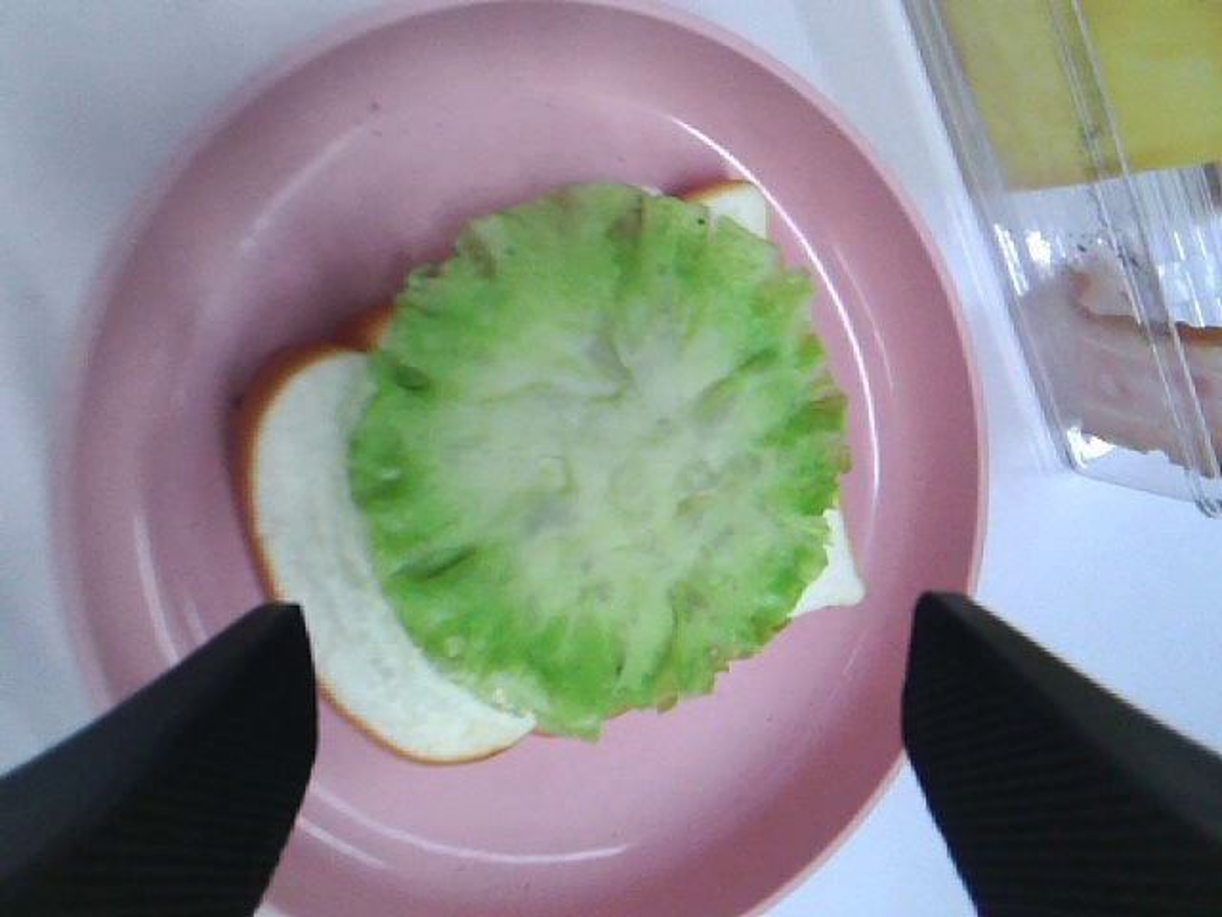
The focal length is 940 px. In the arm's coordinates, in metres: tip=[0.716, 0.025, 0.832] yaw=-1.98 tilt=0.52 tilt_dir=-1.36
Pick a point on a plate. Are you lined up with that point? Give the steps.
Plate: at (426, 115)
Spot straight below the gripper: (445, 553)
Gap right in the picture ≈ 0.001 m
Gap up in the picture ≈ 0.089 m
Picture right, in the arm's axes = (cos(yaw), sin(yaw)) = (cos(-1.98), sin(-1.98)) = (-0.398, -0.917)
Picture up, in the arm's axes = (-sin(yaw), cos(yaw)) = (0.917, -0.398)
Move = gap right * picture right + gap up * picture up = 0.001 * (-0.398, -0.917) + 0.089 * (0.917, -0.398) = (0.081, -0.036) m
Goal = tip + move = (0.716, 0.025) + (0.081, -0.036) = (0.797, -0.011) m
Length of the move = sqrt(0.081^2 + (-0.036)^2) = 0.089 m
Lined up (within 0.02 m)? 0.089 >= 0.02, so no
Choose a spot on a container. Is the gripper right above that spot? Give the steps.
Container: at (1079, 109)
Spot straight below the gripper: (445, 553)
Gap right in the picture ≈ 0.155 m
Gap up in the picture ≈ 0.101 m
Picture right, in the arm's axes = (cos(yaw), sin(yaw)) = (cos(-1.98), sin(-1.98)) = (-0.398, -0.917)
Picture up, in the arm's axes = (-sin(yaw), cos(yaw)) = (0.917, -0.398)
Move = gap right * picture right + gap up * picture up = 0.155 * (-0.398, -0.917) + 0.101 * (0.917, -0.398) = (0.031, -0.182) m
Goal = tip + move = (0.716, 0.025) + (0.031, -0.182) = (0.747, -0.157) m
Length of the move = sqrt(0.031^2 + (-0.182)^2) = 0.185 m
Lined up (within 0.02 m)? 0.185 >= 0.02, so no
